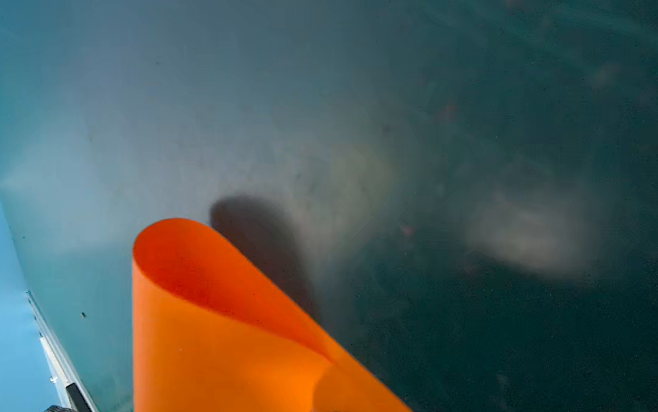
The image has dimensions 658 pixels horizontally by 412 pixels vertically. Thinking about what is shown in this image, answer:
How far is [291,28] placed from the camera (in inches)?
2.78

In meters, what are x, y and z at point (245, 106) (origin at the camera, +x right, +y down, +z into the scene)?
(-0.018, -0.020, 0.086)

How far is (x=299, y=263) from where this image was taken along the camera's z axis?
87mm

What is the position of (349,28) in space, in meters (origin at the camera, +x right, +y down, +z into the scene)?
(0.003, -0.025, 0.062)

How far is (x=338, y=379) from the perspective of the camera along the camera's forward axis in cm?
8.6

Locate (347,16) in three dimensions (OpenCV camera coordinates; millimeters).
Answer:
(3, -27, 62)

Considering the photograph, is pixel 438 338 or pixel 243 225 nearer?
pixel 438 338

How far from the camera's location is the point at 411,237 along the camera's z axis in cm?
6.5

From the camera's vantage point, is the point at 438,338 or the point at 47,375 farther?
the point at 47,375

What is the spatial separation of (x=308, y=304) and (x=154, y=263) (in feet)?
0.139

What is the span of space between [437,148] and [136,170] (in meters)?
0.117

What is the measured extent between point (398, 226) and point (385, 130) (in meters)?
0.014

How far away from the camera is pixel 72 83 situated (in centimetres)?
16.6

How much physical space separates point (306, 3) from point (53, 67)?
0.541ft

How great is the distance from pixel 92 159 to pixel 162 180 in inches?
2.80

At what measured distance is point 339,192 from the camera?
73mm

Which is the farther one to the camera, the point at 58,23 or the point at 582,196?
the point at 58,23

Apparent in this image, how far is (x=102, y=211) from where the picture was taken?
18.5cm

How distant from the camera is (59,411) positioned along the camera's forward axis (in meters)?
0.450

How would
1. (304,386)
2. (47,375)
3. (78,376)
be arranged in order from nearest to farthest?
(304,386)
(78,376)
(47,375)

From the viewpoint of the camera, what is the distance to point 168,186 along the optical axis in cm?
12.4

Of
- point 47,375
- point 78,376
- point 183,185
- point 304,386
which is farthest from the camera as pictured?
point 47,375

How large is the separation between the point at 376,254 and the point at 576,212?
32 millimetres
